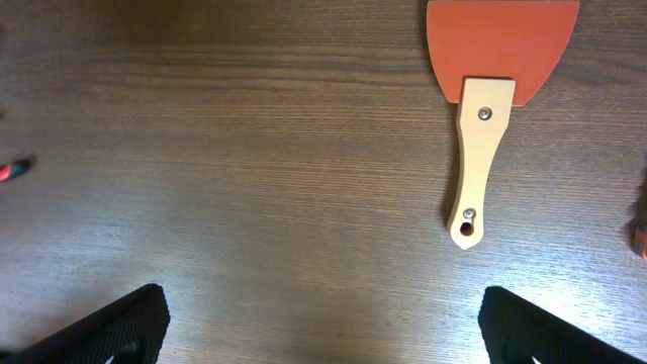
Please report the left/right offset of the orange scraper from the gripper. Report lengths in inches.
4.9 to the right

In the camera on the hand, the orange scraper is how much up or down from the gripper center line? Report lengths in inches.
2.6 up

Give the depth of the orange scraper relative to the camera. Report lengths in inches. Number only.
9.1

